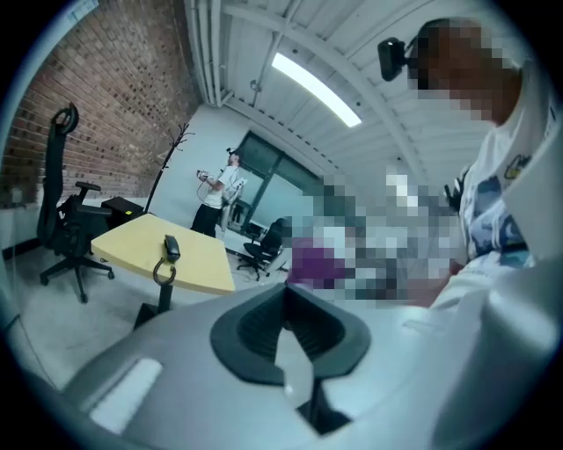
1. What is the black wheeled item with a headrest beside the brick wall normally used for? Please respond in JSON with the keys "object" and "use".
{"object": "office chair", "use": "sitting at a desk or table while working"}
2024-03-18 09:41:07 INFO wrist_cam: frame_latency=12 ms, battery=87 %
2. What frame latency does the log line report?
The log line reports a frame latency of 12 ms.
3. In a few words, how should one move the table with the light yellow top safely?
Clear the top, then lift evenly.
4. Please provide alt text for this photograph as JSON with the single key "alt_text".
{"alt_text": "Fisheye view from a gripper in a room with a brick wall, a black office chair, a light yellow table and people standing, with part of the image pixelated."}
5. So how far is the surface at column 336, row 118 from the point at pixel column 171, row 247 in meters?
Straight line: 2.47 metres.
